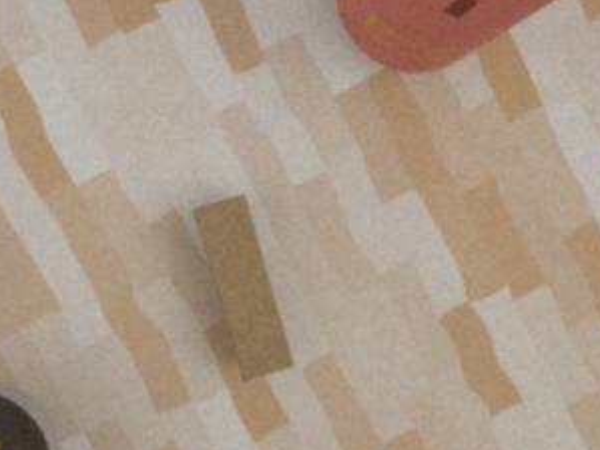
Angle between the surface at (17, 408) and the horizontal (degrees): 90
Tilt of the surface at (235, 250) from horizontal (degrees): 0
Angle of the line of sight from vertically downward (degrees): 6
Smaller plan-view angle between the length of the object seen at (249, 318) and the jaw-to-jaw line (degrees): 73
